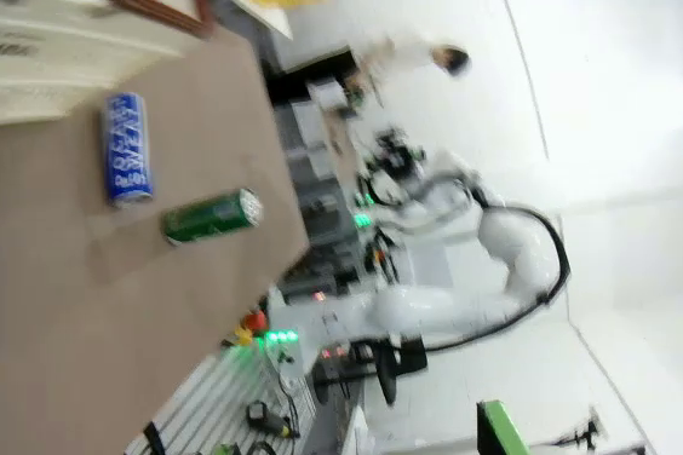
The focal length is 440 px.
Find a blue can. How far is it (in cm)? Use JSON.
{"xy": [127, 171], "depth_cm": 44.1}
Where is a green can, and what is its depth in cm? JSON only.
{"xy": [219, 216], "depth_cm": 52.8}
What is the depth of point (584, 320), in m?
4.21
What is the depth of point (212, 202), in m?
0.53
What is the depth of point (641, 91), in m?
3.19
